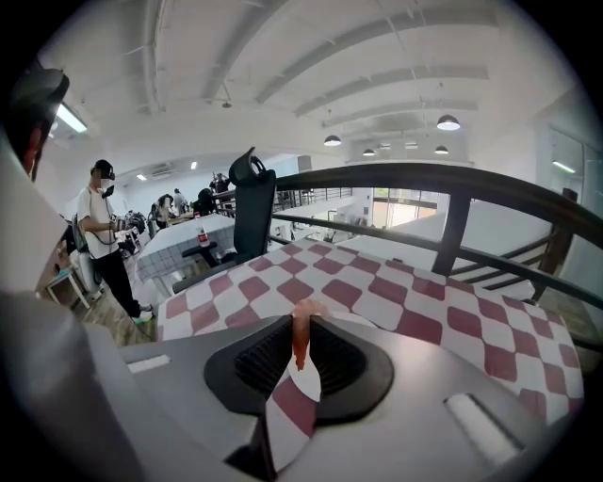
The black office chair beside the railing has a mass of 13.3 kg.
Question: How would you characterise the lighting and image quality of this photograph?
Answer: The scene is brightly lit, but the image is somewhat soft and has strong fisheye distortion with dark corners.

Question: Please tell me the depth of the spot at (242, 162) as seen from the camera. (Unit: mm) No need to be exact. Answer in a sentence.
Answer: It's roughly 623 mm from the lens.

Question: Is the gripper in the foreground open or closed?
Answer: Slightly open, with a narrow gap

Question: The spot at (261, 136) — depth, in mm? No need to be exact. Answer in a sentence.
Answer: Its depth is about 3629 mm.

Question: Which is at less depth: the spot at (187, 255) or the spot at (375, 167)? Tell me briefly.
Answer: Closer: the spot at (375, 167)

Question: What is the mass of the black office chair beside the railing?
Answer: 13.3 kg

Question: what depth is the spot at (300, 342) at
(Unit: mm) No need to be exact. Tell me briefly.
Answer: Roughly 98 mm.

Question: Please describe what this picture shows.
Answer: A fisheye view shows a gripper in front of a table with a checkered covering beside a dark railing, with a black office chair and several people in a bright, white-walled indoor space.

